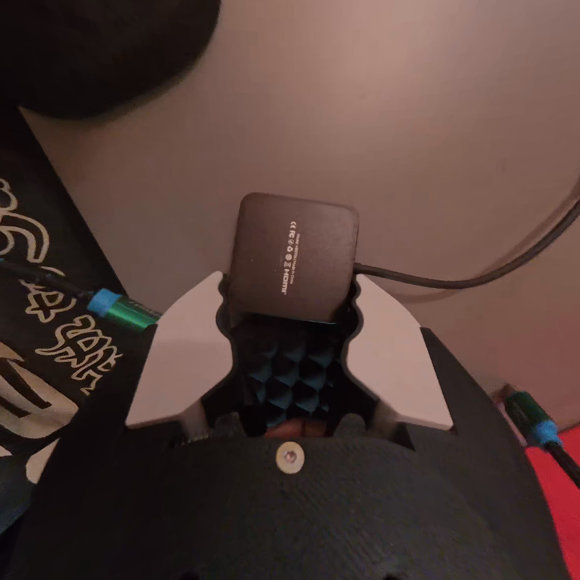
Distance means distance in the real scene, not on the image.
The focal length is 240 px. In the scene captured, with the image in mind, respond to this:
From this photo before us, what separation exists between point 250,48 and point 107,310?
0.143 meters

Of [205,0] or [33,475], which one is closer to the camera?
[205,0]

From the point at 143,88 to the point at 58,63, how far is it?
3.1 centimetres

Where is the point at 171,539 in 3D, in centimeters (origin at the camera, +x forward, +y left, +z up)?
(4.0, 1.9, -4.1)

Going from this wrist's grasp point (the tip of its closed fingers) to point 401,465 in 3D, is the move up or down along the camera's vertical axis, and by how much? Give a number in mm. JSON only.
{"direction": "down", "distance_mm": 43}

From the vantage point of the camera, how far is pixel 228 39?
4.56 inches

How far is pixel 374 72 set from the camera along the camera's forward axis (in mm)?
121

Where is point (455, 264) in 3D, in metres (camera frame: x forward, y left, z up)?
(0.147, -0.100, 0.015)

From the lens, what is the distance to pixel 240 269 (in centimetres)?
12.1

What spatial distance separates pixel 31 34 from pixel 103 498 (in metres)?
0.167

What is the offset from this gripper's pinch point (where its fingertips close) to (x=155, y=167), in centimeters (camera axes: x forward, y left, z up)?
(-1.6, 7.1, 5.6)

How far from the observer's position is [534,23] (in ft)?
0.388

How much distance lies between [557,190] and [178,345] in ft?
0.692

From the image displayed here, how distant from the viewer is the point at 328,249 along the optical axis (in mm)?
122

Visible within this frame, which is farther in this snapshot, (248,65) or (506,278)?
(506,278)

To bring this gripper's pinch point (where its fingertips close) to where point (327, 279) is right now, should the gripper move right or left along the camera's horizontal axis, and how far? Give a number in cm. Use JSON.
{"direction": "right", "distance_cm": 1.9}

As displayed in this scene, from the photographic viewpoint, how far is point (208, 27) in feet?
0.368

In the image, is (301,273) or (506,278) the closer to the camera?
(301,273)

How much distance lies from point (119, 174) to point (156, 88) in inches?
1.80

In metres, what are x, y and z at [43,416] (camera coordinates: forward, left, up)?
(0.154, 0.156, -0.080)

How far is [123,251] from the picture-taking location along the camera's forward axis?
138mm

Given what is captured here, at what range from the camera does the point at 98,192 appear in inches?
5.13

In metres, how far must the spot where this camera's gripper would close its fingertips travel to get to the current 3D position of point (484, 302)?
0.125

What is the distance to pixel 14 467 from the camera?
13.0cm

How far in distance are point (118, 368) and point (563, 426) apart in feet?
0.931
